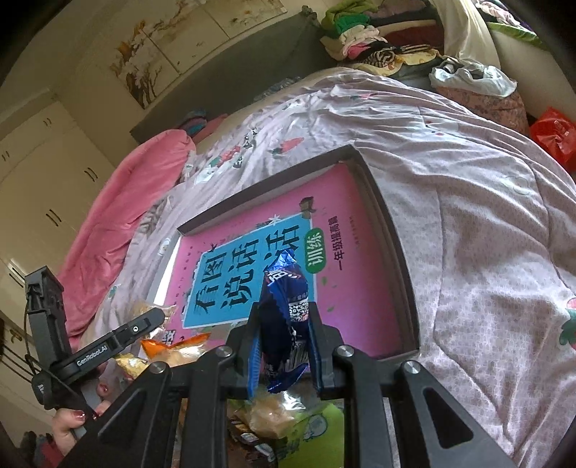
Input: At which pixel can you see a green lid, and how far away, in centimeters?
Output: I can't find the green lid in this picture.
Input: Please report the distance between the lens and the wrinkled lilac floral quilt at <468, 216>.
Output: Somewhere near 12.9 cm.
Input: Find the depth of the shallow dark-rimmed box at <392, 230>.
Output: It's 14.0 cm away.
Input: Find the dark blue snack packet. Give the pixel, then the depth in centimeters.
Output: <284, 299>, 9.2 cm
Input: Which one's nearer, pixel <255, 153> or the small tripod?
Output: I don't see the small tripod anywhere in the frame.
